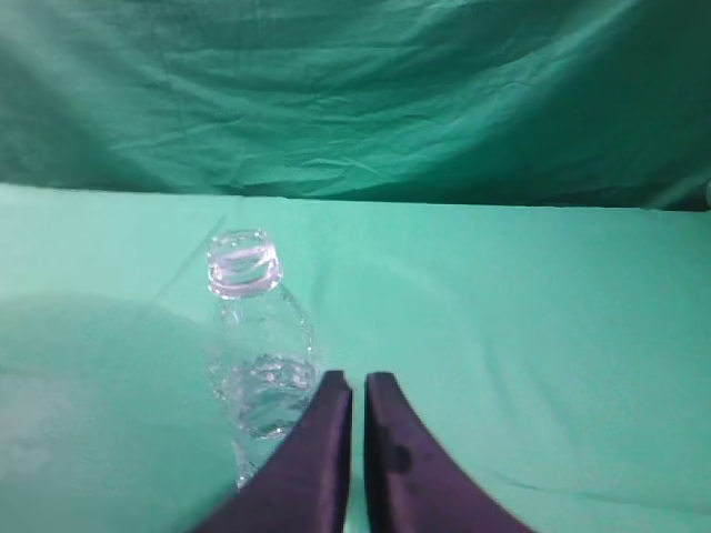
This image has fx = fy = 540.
Of point (x=286, y=492) and point (x=577, y=265), which lies nearer to the camera?
[a] point (x=577, y=265)
[b] point (x=286, y=492)
[b] point (x=286, y=492)
Point (x=116, y=215) is less than 240 mm from camera, true?
[a] Yes
[b] No
[b] No
depth from camera for point (x=23, y=23)
[a] 981 mm
[b] 1386 mm
[c] 492 mm
[d] 694 mm
[c] 492 mm
Find the distance between point (x=636, y=472) and the camera.
[a] 166 mm
[b] 297 mm
[b] 297 mm
